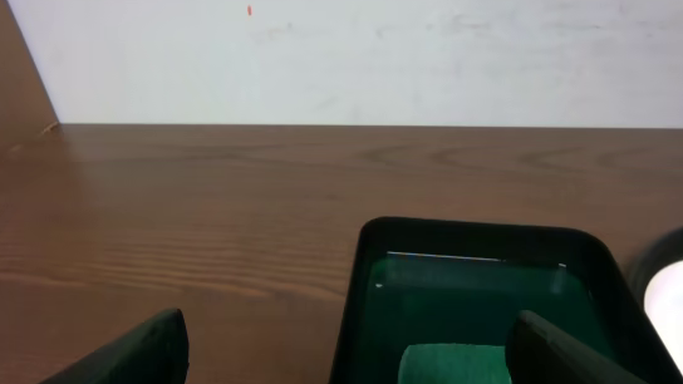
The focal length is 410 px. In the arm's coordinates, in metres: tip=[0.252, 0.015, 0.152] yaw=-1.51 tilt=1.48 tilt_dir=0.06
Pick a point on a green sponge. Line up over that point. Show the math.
Green sponge: at (452, 374)
Where the gripper would land: below the image
Gap right in the image ≈ 0.056 m
Gap up in the image ≈ 0.076 m
Image right, in the arm's axes = (cos(yaw), sin(yaw)) = (cos(-1.51), sin(-1.51)) = (0.061, -0.998)
Image up, in the arm's axes = (-sin(yaw), cos(yaw)) = (0.998, 0.061)
Move = gap right × image right + gap up × image up = 0.056 × (0.061, -0.998) + 0.076 × (0.998, 0.061) = (0.079, -0.051) m
Target = tip + move = (0.252, 0.015) + (0.079, -0.051) = (0.331, -0.036) m
Length of the move = √(0.079² + (-0.051)²) = 0.094 m
Already lined up (within 0.02 m)? 0.094 ≥ 0.02, so no
